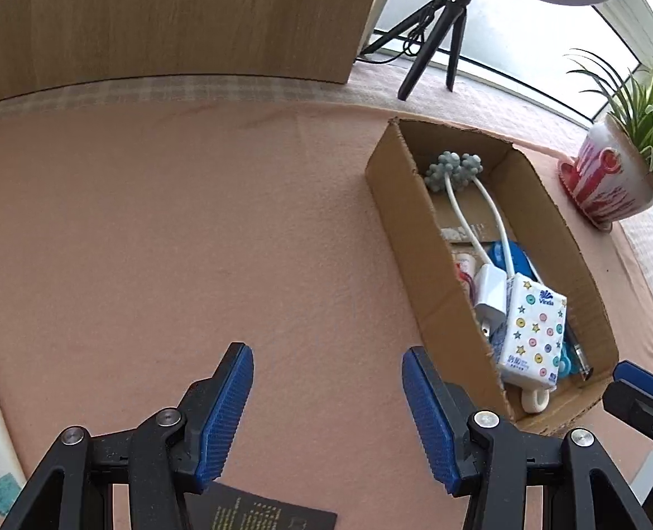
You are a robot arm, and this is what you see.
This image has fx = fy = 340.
distance from camera to the surface at (x=603, y=147)? I need it in millimeters.
357 millimetres
How far from the camera would you say the surface at (x=595, y=173) is? I need it in millimeters.
382 millimetres
What distance separates the surface at (x=450, y=345) from the camera? I need it in millimeters.
204 millimetres
depth check: the surface at (x=213, y=308) vs the surface at (x=358, y=304), which is farther
The surface at (x=358, y=304)
How far is the surface at (x=128, y=241) located from the surface at (x=464, y=326)? I need it in millimeters.
223 millimetres
